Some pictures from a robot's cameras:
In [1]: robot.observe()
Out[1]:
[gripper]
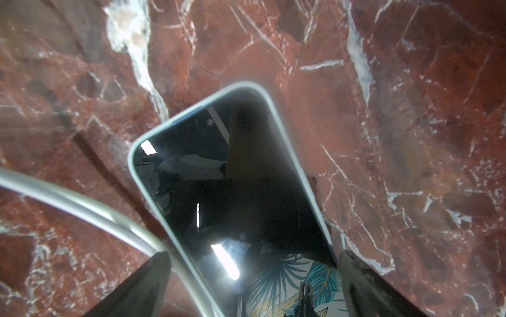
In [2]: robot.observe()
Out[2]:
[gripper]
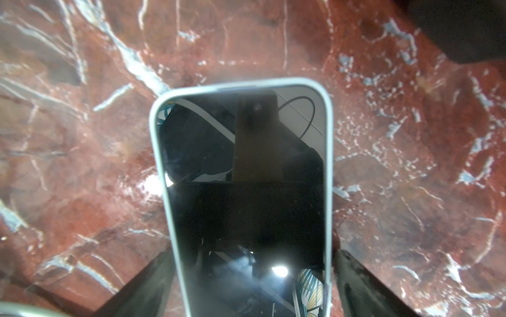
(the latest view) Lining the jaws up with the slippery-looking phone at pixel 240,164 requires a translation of 6 millimetres to the left and 46 millimetres up.
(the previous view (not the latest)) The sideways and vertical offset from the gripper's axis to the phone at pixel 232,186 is 11 millimetres to the left and 30 millimetres up.
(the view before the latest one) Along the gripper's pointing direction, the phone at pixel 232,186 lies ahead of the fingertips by 19 millimetres.
